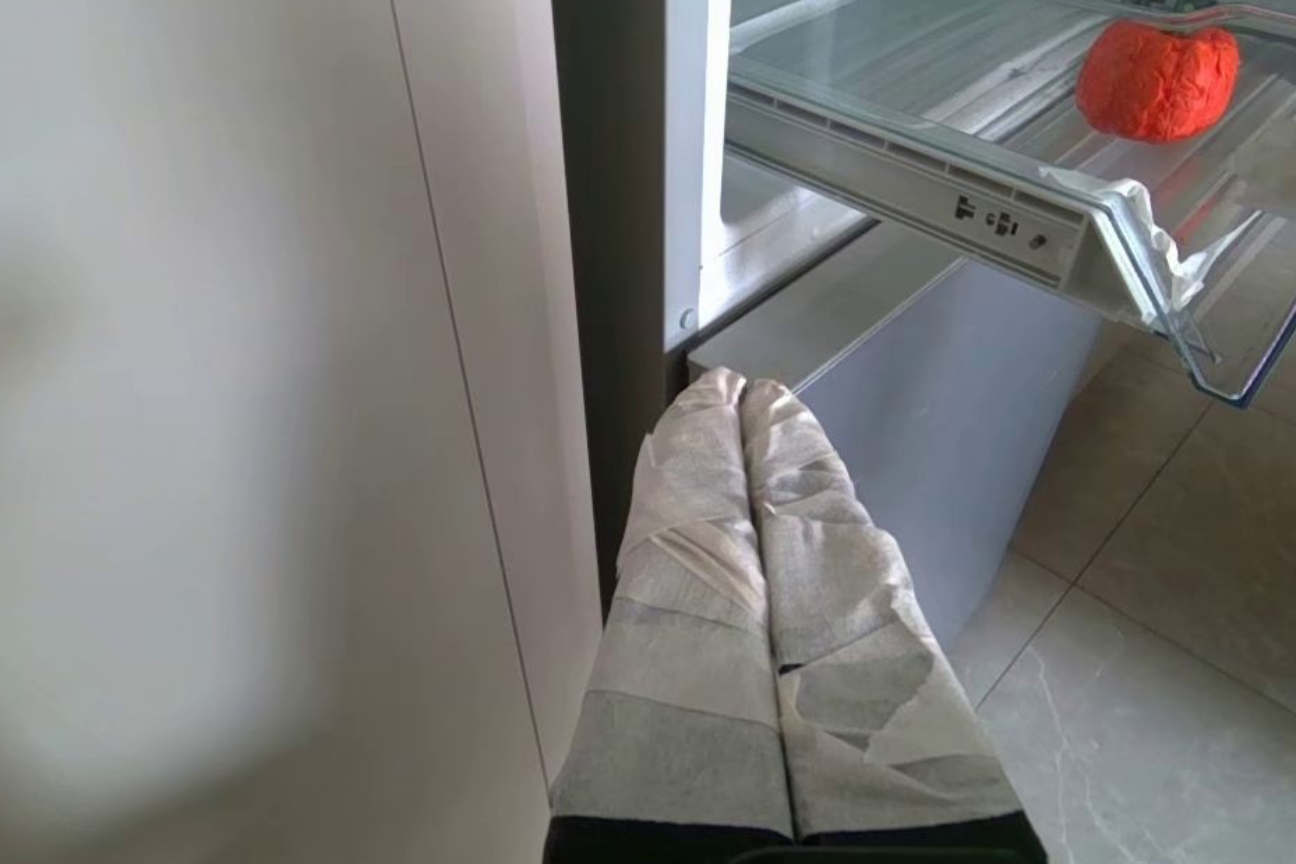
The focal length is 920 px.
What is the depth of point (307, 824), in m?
0.431
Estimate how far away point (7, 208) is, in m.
0.217
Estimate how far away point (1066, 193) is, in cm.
34.4
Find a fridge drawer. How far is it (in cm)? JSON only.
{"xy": [910, 52], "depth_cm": 55.2}
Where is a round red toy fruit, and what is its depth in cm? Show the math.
Pixel: (1157, 76)
Endpoints: (1153, 142), (1160, 30)
Size in the image = √((1160 - 1153)² + (142 - 30)²) = 112 px
Physical size ≈ 5.3 cm
Depth = focal length × physical size / size in the image = 920 × 5.3 / 112 = 43.5 cm
